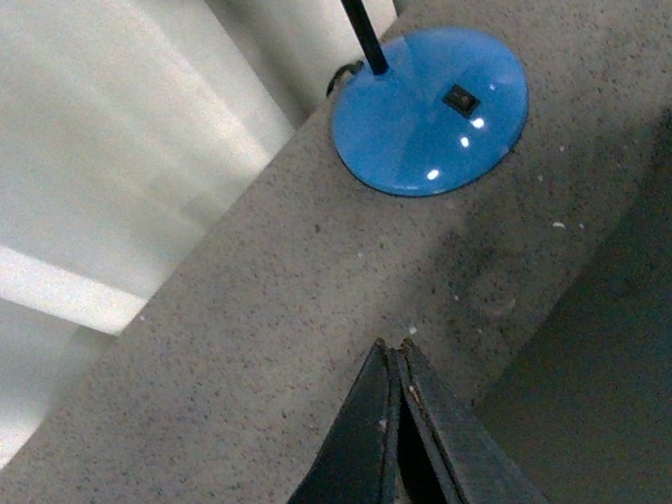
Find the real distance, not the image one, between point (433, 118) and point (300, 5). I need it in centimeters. roughly 12 centimeters
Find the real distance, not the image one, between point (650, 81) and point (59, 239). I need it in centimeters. roughly 38 centimeters
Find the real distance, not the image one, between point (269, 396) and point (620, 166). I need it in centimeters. roughly 25 centimeters
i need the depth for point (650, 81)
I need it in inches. roughly 13 inches
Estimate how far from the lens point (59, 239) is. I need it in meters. roughly 0.31 meters
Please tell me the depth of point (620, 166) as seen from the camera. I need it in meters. roughly 0.30 meters
